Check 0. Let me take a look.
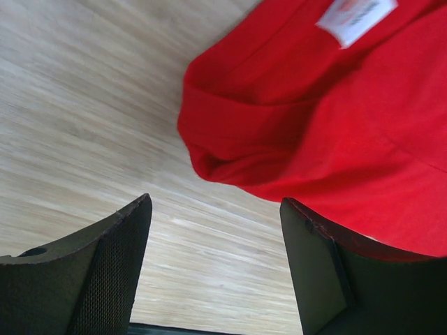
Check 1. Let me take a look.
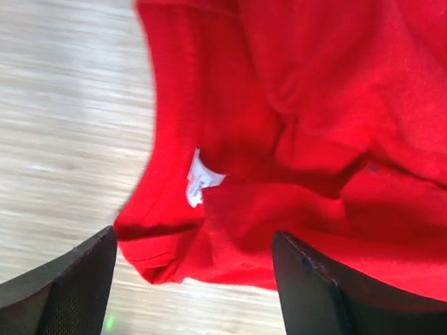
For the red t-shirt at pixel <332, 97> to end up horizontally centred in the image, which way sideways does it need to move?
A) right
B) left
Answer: B
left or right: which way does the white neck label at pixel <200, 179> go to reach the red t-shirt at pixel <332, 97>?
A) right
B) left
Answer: A
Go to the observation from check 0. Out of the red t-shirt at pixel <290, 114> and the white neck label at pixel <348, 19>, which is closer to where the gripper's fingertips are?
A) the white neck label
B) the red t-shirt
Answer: B
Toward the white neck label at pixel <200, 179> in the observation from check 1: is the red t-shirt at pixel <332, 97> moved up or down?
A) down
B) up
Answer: A
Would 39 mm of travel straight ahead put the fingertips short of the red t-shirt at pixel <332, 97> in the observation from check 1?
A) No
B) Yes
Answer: B
